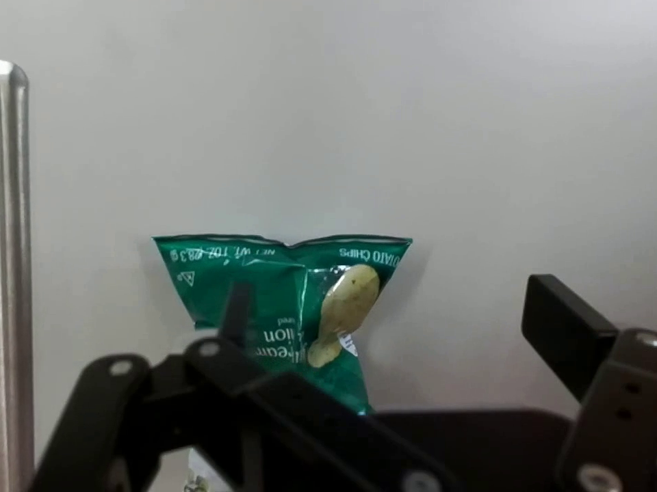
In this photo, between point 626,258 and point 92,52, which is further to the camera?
point 626,258

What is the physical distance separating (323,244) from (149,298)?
0.109 m

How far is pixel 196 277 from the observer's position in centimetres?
23.5

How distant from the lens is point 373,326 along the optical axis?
300 millimetres

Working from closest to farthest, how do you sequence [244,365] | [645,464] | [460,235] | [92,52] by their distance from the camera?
1. [645,464]
2. [244,365]
3. [92,52]
4. [460,235]

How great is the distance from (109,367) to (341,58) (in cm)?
19.7

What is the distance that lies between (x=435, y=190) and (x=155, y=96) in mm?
155

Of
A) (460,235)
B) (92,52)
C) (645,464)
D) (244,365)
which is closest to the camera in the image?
(645,464)

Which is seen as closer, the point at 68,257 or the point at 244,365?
the point at 244,365

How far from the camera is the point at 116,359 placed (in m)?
0.107

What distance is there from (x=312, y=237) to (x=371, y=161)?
0.171ft

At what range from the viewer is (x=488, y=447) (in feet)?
0.290

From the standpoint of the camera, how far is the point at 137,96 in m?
0.245

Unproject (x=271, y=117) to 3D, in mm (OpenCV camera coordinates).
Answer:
(-29, -66, 256)

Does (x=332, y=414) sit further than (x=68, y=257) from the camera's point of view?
No

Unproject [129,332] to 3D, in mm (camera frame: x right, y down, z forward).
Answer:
(-116, 50, 285)

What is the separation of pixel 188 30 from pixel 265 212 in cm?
9.8

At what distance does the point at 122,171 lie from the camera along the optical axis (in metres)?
0.256

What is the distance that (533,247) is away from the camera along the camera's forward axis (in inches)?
11.58

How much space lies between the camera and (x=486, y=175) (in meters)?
0.280

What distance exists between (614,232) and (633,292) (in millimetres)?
39

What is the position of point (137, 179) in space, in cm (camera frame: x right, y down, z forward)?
(-10.0, -3.5, 25.8)

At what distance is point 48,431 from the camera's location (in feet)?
0.983
